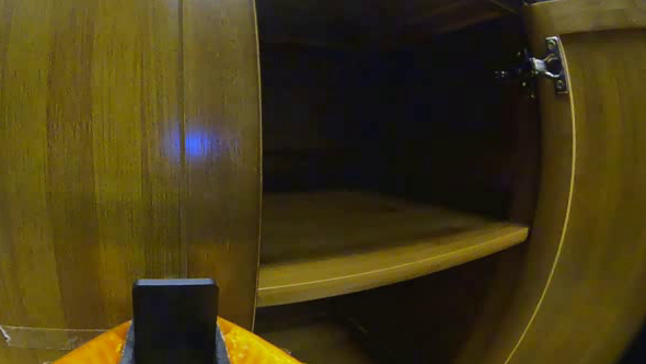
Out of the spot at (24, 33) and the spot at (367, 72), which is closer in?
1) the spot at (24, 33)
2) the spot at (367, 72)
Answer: 1
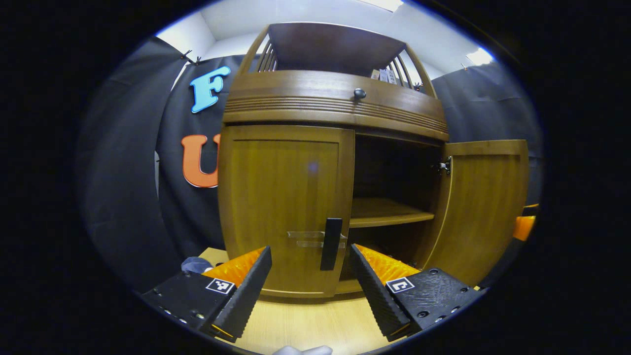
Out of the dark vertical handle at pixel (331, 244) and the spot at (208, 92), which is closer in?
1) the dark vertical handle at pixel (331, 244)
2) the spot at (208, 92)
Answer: 1
